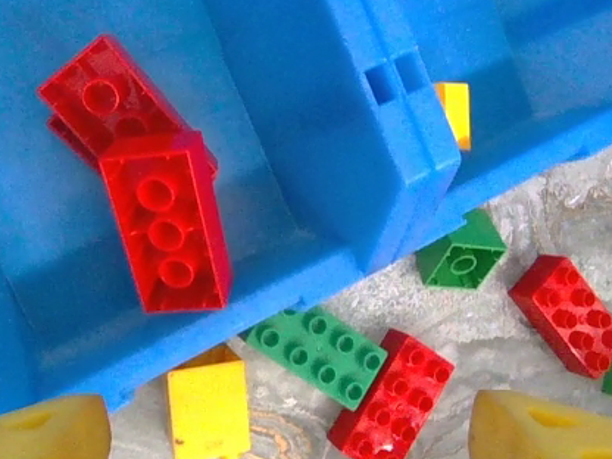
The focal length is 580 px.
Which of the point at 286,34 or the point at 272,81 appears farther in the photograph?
the point at 272,81

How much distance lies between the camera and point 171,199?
19.8 cm

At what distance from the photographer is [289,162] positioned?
0.25 metres

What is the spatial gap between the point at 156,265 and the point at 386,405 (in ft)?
0.43

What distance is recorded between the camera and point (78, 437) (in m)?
0.08

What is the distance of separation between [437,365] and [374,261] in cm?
9.1

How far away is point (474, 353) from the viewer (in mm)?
316

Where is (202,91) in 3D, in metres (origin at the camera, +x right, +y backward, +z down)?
(-0.048, -0.263, -0.063)

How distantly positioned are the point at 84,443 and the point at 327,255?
0.15 metres

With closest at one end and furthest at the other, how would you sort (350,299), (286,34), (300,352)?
(286,34), (300,352), (350,299)

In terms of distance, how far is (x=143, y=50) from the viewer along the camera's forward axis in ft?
0.83

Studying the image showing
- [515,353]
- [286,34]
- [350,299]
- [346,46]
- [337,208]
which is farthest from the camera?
[515,353]

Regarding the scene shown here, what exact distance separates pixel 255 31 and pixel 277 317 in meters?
0.12

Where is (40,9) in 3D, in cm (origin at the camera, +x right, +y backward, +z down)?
(-11.4, -23.8, -9.4)

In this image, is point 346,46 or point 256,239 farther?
point 256,239

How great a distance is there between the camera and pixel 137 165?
0.637ft

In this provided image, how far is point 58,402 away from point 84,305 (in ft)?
0.56

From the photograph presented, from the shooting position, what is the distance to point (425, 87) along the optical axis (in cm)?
17.7

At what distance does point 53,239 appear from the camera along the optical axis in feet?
0.79

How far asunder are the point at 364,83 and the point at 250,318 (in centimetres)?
9.8

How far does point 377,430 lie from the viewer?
27.7cm

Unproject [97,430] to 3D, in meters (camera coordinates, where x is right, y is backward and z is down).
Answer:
(-0.032, -0.089, 0.031)

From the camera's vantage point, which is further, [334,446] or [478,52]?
[478,52]
